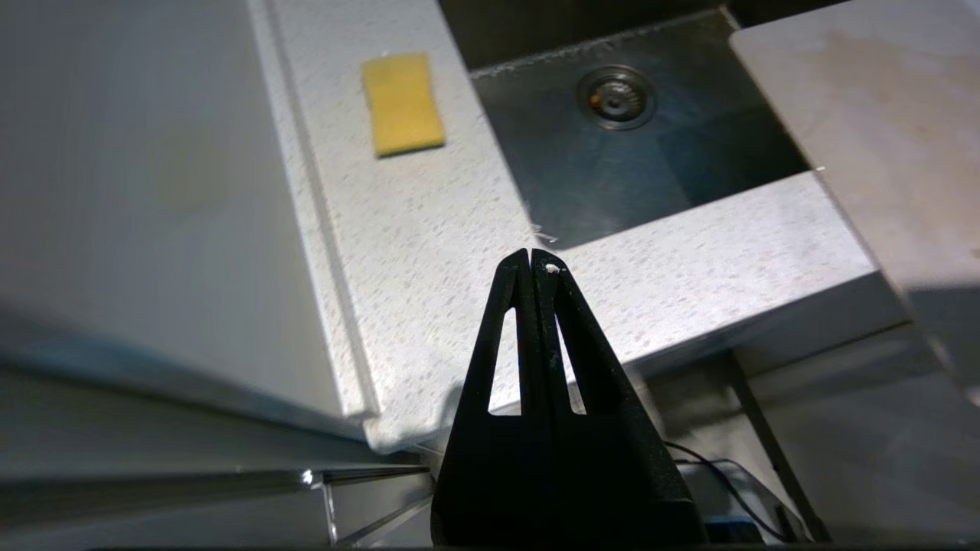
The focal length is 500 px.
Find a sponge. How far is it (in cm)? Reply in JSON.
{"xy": [403, 103], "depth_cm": 43.1}
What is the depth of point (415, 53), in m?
0.447
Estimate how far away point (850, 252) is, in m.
0.410
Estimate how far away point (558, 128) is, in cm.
73.3
